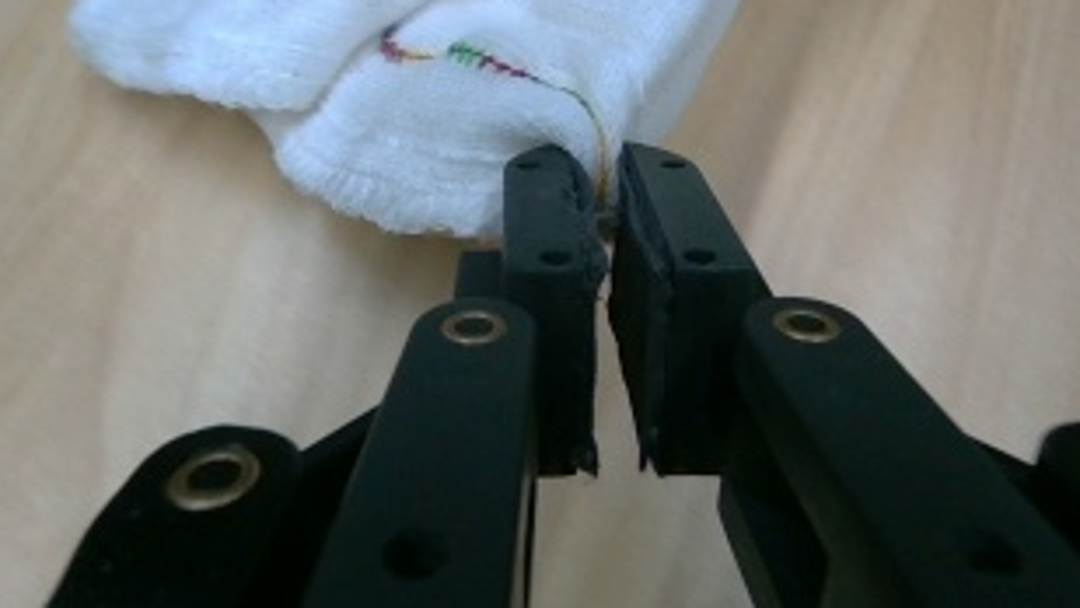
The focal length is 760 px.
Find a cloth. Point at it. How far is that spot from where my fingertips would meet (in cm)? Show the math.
Where the fingertips would meet: at (575, 198), depth ≈ 10.8 cm
Cloth: at (540, 47), depth ≈ 11.8 cm
Forward = object depth − fingertip depth = 11.8 − 10.8 = 1.0 cm
Right of the fingertips ≈ -0.5 cm
Down from the fingertips ≈ -2.4 cm
Distance = √(forward² + right² + down²) = √(1.0² + (-0.5)² + (-2.4)²) = 2.6 cm
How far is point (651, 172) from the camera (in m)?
0.100
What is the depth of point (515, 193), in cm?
9.8
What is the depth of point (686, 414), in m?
0.085
